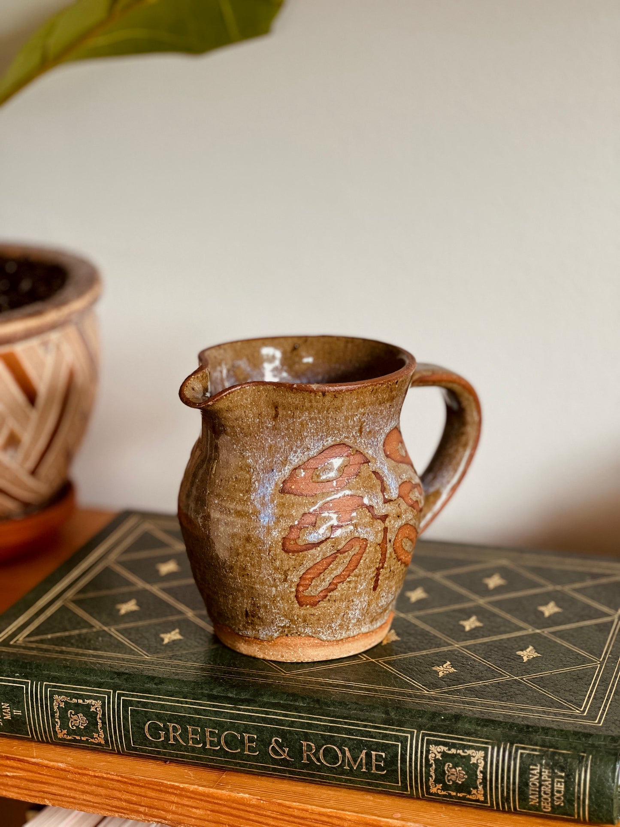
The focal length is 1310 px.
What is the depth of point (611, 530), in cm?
74.2
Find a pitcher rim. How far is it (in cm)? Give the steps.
Position in the image: (304, 386)
Opposite edges: (183, 381), (415, 360)
Size in pixels = sqrt((415 - 183)**2 + (381 - 360)**2) = 233 px
Physical size ~ 9.5 cm
Depth = focal length * physical size / size in pixels = 1310 * 9.5 / 233 = 53.4 cm
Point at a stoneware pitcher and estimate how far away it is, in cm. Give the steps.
Position in the image: (313, 489)
Opposite edges: (270, 658), (347, 338)
Size in pixels = sqrt((347 - 270)**2 + (658 - 338)**2) = 329 px
Physical size ~ 13.8 cm
Depth = focal length * physical size / size in pixels = 1310 * 13.8 / 329 = 54.9 cm
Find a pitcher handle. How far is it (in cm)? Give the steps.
Position in the image: (450, 437)
Opposite edges: (424, 530), (452, 371)
Size in pixels = sqrt((452 - 424)**2 + (530 - 371)**2) = 161 px
Physical size ~ 7.4 cm
Depth = focal length * physical size / size in pixels = 1310 * 7.4 / 161 = 60.2 cm
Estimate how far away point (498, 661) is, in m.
0.571
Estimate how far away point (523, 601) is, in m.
0.628
